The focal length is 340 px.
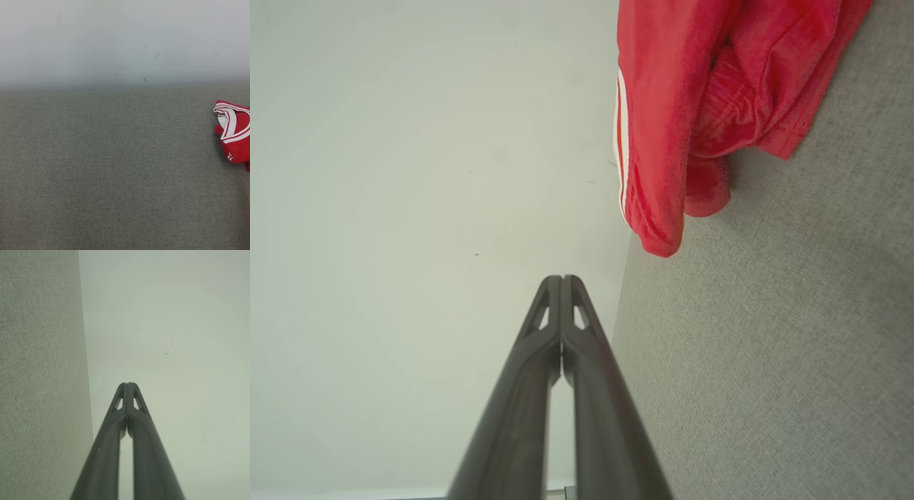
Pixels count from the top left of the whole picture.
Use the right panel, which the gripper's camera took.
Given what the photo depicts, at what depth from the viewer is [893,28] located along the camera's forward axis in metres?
0.115

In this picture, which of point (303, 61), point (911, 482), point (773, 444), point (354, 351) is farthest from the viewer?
point (354, 351)

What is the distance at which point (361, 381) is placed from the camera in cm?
74.3

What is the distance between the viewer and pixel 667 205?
16.0 centimetres

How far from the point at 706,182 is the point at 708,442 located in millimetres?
179

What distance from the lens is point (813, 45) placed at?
125 millimetres

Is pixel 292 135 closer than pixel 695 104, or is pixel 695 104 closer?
pixel 695 104

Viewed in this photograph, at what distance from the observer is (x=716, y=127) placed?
0.511 ft

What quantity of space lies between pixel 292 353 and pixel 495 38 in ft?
2.407

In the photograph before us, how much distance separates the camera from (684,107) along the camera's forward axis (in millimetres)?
144

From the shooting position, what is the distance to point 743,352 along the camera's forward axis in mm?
199

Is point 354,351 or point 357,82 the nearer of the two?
point 357,82

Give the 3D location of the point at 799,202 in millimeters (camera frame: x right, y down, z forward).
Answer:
(101, -22, 159)

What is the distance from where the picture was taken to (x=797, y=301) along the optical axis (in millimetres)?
161

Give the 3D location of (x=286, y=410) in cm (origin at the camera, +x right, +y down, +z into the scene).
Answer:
(-67.8, 36.7, 73.4)

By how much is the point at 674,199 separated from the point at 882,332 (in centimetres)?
9.3

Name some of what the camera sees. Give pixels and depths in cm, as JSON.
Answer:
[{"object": "garment", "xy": [684, 118], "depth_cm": 14.5}]

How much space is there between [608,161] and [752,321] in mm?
430
